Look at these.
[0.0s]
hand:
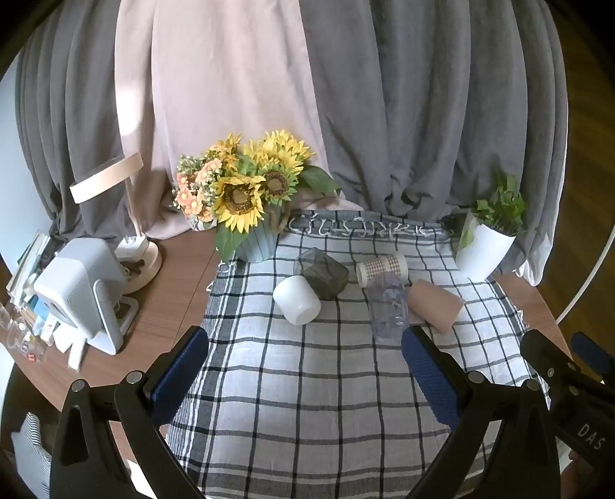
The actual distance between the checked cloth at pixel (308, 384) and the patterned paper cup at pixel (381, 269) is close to 25 centimeters.
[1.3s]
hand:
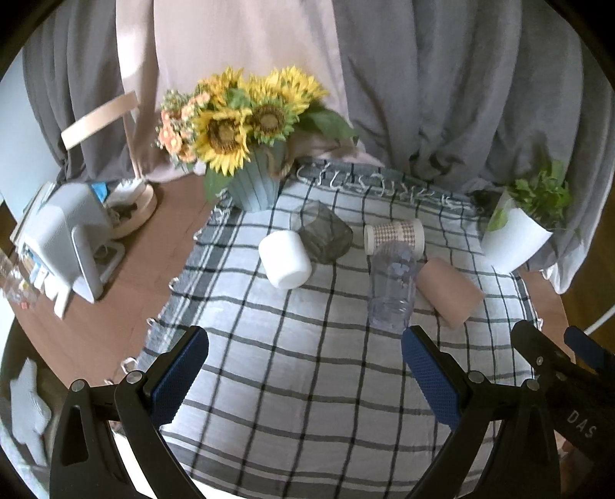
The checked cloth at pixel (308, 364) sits 29 centimeters from the camera.
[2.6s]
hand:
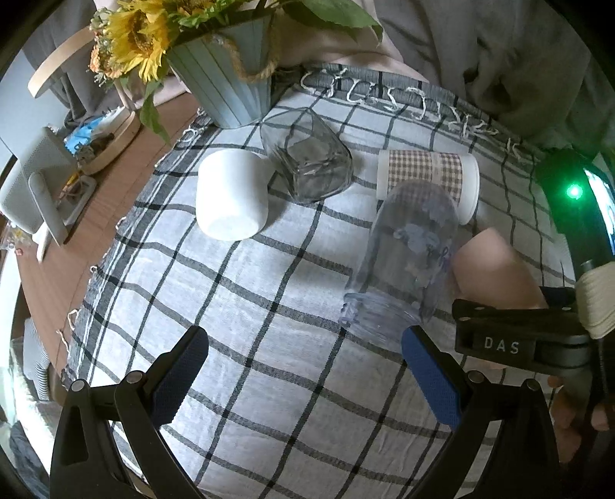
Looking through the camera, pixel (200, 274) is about 21 centimeters away.
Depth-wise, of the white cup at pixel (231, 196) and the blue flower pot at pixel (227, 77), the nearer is the white cup.
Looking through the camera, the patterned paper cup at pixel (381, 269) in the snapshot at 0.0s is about 44 centimeters away.
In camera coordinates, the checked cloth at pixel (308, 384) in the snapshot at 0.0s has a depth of 32 centimeters.
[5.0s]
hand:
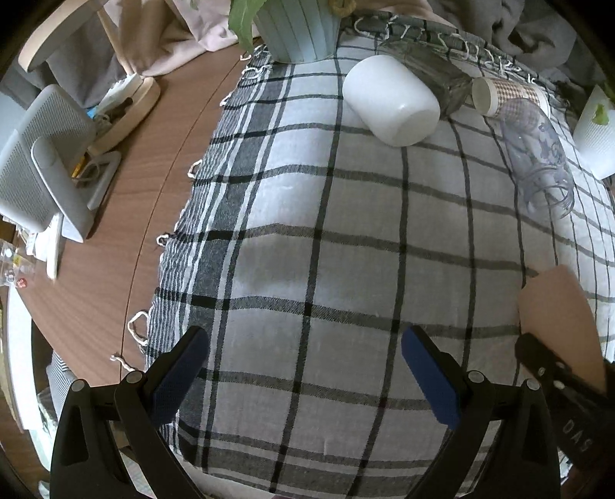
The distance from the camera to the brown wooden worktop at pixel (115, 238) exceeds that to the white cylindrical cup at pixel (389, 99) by 7 centimeters.
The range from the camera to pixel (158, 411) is 6 centimeters.
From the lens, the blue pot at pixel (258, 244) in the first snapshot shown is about 49 centimeters away.
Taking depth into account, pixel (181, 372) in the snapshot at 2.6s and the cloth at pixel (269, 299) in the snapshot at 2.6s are 12 centimeters apart.
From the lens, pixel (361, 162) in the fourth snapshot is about 18 centimeters away.
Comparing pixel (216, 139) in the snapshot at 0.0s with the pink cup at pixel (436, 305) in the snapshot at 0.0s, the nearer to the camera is the pink cup at pixel (436, 305) in the snapshot at 0.0s.
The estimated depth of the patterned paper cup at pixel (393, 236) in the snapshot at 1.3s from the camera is 36 centimeters.
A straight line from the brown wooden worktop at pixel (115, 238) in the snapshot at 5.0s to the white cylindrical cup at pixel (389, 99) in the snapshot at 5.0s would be 30 centimeters long.
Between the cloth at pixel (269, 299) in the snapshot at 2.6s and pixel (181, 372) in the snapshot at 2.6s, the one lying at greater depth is the cloth at pixel (269, 299) in the snapshot at 2.6s.
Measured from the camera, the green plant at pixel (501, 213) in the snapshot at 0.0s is 41 centimeters away.
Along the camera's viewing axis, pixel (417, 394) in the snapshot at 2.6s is 16 centimeters out.
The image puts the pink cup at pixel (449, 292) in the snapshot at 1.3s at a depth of 30 centimeters.
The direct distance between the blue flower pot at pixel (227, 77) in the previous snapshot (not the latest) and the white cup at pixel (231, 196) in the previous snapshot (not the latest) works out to 18 centimeters.
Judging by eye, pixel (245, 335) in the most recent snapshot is 16 centimeters from the camera.
